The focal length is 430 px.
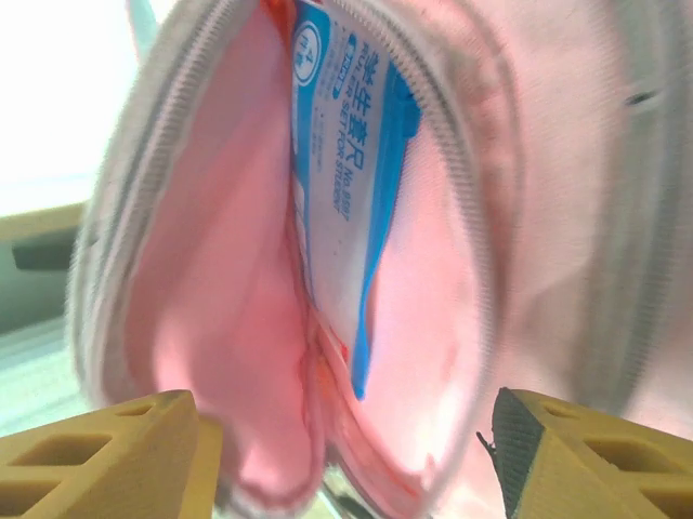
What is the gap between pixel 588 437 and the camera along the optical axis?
2.76 inches

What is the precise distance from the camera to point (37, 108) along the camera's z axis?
565mm

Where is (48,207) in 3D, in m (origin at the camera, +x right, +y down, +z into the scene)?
(-0.485, -0.082, 0.693)

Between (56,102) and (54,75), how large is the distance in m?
0.04

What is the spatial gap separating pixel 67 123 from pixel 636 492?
2.409ft

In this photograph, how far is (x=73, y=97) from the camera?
58.1cm

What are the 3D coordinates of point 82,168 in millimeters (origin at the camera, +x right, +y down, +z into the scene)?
(-418, -142, 678)

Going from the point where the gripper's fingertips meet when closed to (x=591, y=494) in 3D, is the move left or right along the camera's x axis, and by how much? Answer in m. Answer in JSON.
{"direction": "right", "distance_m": 0.034}

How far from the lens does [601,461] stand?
6.3cm

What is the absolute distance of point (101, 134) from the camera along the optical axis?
0.65 metres

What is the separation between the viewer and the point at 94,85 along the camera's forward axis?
58.6 cm

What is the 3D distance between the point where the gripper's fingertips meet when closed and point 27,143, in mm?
697

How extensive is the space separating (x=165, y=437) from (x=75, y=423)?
15 mm

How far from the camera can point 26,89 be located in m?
0.54

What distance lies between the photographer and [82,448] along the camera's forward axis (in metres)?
0.07

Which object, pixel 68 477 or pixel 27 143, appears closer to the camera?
pixel 68 477

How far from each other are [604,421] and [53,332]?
37.01 inches

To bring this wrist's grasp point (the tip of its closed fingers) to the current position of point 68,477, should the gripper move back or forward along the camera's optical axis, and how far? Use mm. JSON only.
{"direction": "back", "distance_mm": 35}

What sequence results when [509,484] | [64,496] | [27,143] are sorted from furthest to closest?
[27,143] → [509,484] → [64,496]

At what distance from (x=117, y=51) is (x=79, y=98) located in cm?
8.7

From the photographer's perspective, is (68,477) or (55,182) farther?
(55,182)

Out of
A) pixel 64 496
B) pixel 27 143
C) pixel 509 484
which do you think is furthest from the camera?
pixel 27 143

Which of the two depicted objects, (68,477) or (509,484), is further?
(509,484)

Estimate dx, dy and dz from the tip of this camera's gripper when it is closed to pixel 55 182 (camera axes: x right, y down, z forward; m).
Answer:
(-0.456, -0.152, 0.574)

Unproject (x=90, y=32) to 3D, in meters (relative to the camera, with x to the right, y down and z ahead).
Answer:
(-0.320, -0.283, 0.532)

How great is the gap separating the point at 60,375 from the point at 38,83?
499mm

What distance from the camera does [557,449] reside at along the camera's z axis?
6.8 centimetres
